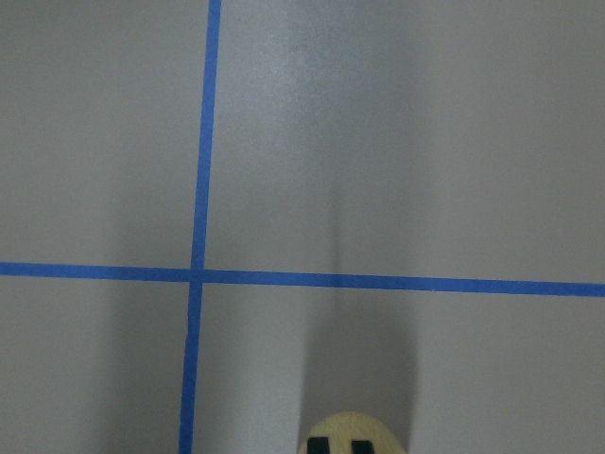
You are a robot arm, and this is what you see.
viewer distance to pixel 223,148 = 34.8 cm
pixel 259,197 distance to camera = 34.4 cm
Euclidean distance pixel 123,321 to pixel 27,157 = 15.2 cm
pixel 322,34 range from camera = 35.8 cm
depth at pixel 27,157 = 34.7 cm
true distance pixel 322,34 to pixel 223,148 = 12.4 cm
pixel 517,262–pixel 259,197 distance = 20.7 cm
